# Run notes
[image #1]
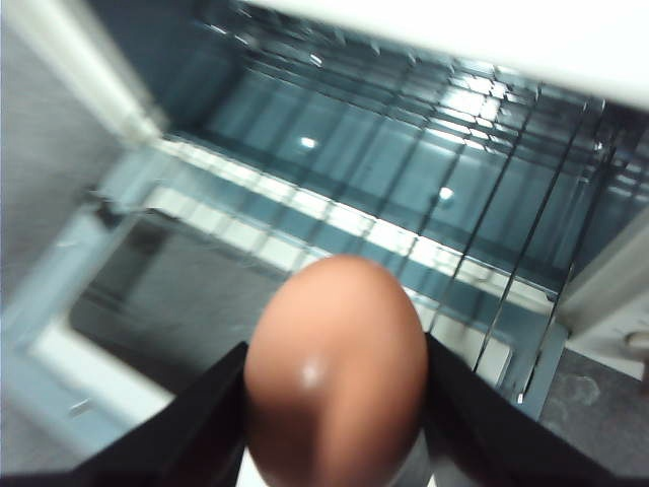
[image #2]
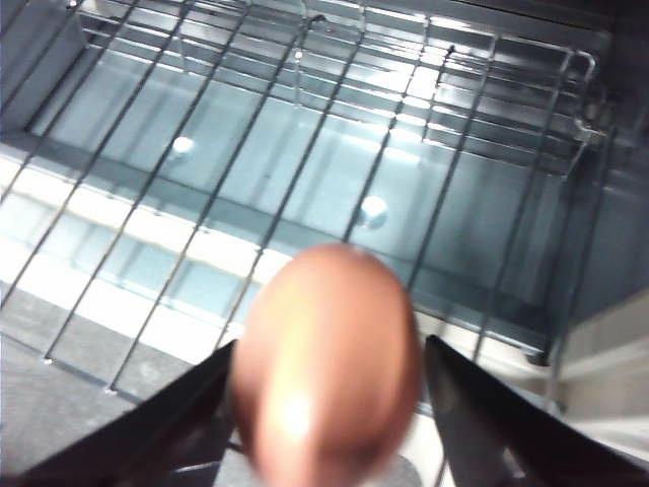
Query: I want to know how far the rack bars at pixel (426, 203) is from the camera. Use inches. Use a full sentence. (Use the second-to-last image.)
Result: Relative to the camera, the rack bars at pixel (426, 203) sit at a depth of 11.7 inches.
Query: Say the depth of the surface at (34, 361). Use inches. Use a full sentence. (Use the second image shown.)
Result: The z-distance from the camera to the surface at (34, 361) is 8.4 inches.
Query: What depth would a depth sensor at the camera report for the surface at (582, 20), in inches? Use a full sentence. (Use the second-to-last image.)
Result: The picture puts the surface at (582, 20) at a depth of 4.0 inches.
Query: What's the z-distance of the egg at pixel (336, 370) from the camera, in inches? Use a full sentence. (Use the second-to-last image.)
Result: The egg at pixel (336, 370) appears at a camera distance of 3.4 inches.
